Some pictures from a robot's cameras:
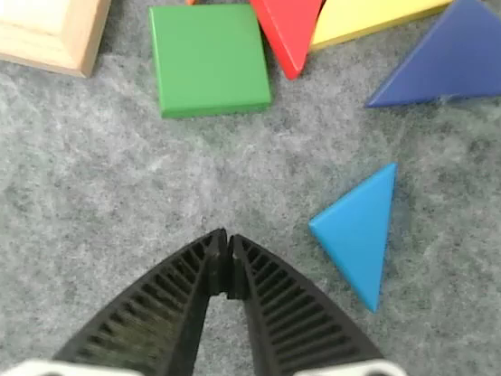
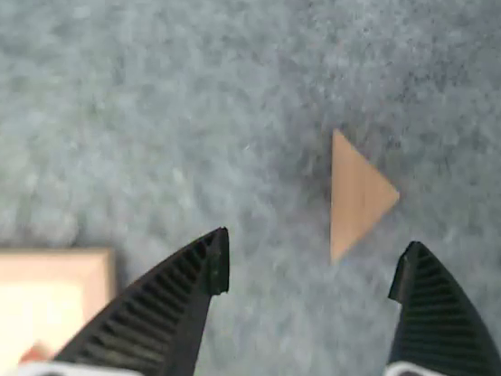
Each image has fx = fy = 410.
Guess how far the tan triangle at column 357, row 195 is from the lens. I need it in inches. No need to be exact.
6
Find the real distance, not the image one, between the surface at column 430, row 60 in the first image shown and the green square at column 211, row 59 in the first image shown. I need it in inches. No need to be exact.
3
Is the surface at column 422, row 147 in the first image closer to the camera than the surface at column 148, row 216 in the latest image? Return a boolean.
true
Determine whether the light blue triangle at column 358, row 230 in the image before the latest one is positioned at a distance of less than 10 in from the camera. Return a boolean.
true
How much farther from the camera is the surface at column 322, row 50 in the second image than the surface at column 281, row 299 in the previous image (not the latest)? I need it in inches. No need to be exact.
2
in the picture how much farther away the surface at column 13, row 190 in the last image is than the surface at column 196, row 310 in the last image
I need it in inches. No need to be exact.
2
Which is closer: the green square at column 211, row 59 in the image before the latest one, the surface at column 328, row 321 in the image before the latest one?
surface at column 328, row 321 in the image before the latest one
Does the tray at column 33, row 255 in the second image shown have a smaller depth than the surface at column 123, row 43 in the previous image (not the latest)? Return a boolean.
false
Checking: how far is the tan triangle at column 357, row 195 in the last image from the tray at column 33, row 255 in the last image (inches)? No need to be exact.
5
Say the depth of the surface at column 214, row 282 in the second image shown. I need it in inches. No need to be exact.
4
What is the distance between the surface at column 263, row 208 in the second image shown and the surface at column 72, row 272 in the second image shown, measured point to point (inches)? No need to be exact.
3
